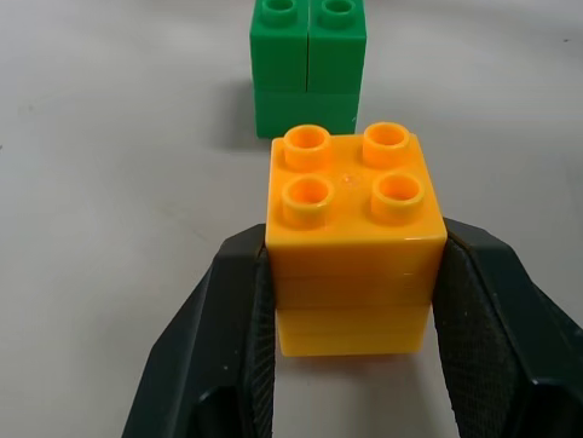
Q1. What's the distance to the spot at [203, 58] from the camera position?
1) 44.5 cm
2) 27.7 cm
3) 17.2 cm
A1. 3) 17.2 cm

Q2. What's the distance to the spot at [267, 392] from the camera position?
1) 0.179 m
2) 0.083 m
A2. 2) 0.083 m

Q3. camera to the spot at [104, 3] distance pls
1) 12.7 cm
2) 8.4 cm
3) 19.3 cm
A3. 3) 19.3 cm

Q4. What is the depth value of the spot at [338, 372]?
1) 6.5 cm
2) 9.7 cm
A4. 2) 9.7 cm

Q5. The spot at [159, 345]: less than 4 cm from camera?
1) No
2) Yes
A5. 1) No

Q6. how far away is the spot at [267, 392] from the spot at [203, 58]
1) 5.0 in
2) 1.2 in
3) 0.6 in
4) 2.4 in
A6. 1) 5.0 in

